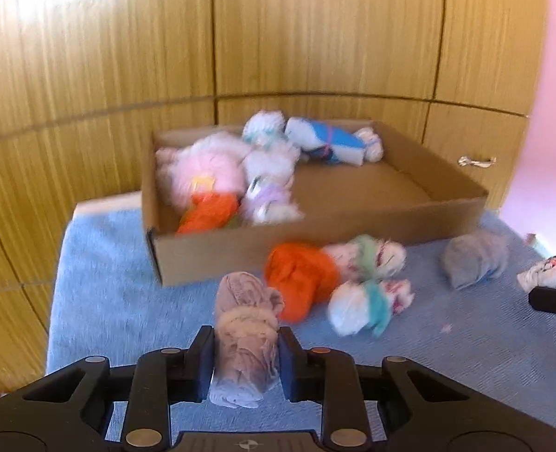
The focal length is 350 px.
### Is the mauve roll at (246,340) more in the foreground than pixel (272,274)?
Yes

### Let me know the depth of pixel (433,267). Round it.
The camera is 28 centimeters from pixel (433,267).

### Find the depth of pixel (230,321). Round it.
Roughly 13 centimeters.

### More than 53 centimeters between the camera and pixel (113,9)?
No

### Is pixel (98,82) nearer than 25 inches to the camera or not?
Yes

